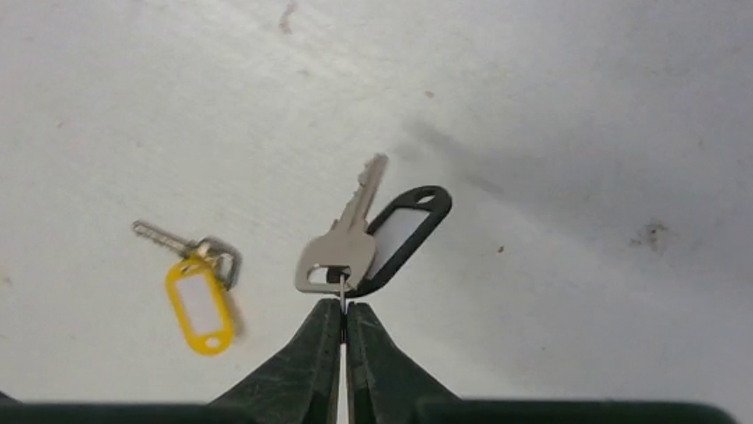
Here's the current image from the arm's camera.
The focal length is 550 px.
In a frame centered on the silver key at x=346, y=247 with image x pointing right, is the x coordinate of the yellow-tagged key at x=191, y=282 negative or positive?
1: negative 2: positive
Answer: 1: negative
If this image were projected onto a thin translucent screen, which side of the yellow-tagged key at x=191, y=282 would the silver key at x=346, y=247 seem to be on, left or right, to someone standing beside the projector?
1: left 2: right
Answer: 2: right
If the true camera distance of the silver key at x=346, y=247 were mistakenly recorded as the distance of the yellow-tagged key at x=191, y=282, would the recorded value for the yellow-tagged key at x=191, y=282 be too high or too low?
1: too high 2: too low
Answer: 2: too low
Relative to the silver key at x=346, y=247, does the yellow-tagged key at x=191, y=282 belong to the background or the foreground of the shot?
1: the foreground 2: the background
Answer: 2: the background
